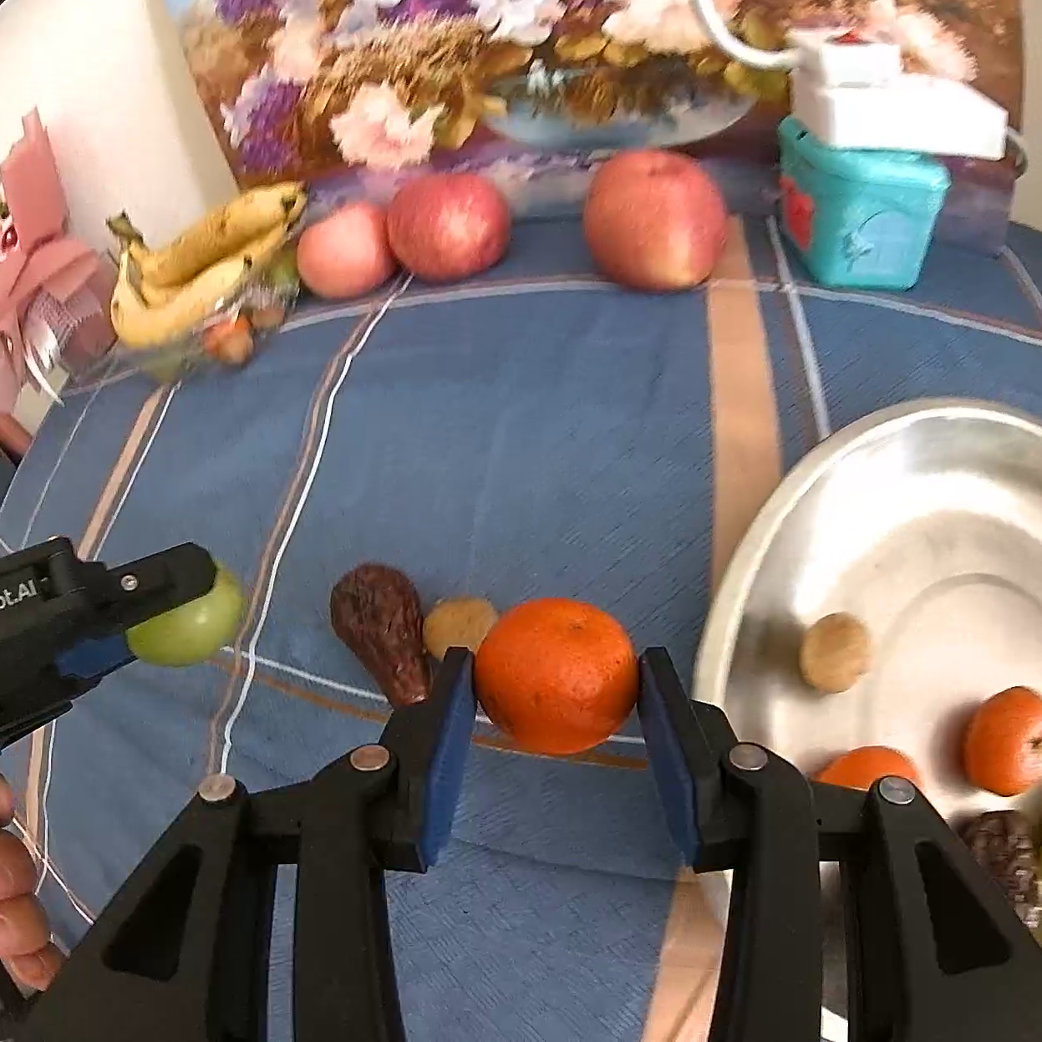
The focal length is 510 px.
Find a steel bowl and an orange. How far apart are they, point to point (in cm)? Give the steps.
Steel bowl: at (993, 561), depth ≈ 14.8 cm
Orange: at (556, 666), depth ≈ 10.4 cm
Difference across the image ≈ 17.5 cm
Depth difference = 14.8 - 10.4 = 4.4 cm
Straight-line distance = √(difference across the image² + depth difference²) = √(17.5² + 4.4²) = 18.0 cm
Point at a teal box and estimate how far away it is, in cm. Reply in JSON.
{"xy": [857, 214], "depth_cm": 18.2}
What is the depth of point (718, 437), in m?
0.192
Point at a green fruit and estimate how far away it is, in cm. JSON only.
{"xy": [199, 628], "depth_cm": 13.9}
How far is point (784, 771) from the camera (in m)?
0.070
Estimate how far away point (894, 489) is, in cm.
16.0
